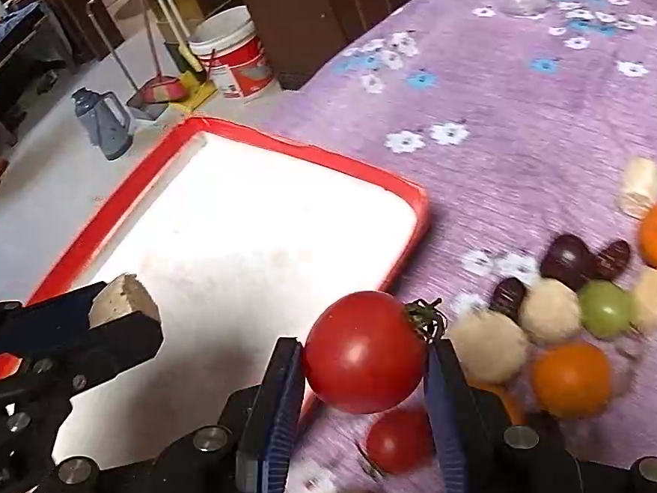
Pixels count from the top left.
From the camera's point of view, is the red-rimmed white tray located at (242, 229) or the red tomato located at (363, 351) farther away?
The red-rimmed white tray.
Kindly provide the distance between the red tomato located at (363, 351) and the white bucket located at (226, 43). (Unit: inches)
~72.1 in.
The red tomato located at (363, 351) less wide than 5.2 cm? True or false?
True.
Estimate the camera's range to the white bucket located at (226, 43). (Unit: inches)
~65.8 in.
